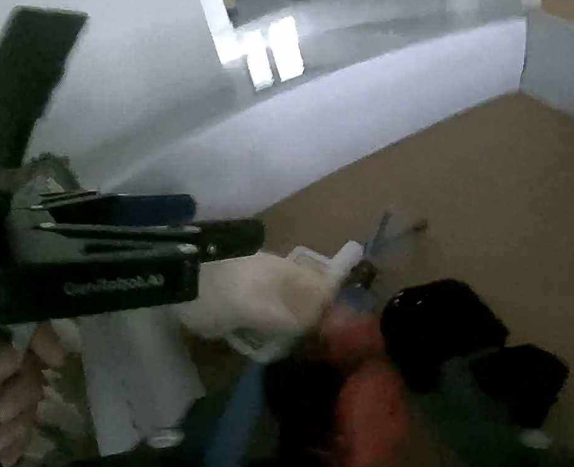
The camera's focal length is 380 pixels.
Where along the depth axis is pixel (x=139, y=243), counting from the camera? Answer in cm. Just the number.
12.4

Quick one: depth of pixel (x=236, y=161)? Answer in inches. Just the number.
11.1

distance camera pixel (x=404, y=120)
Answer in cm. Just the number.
32.3

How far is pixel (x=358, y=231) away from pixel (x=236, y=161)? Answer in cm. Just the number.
10.4

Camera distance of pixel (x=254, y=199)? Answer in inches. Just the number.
12.1

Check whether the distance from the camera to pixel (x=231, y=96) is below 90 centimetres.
no

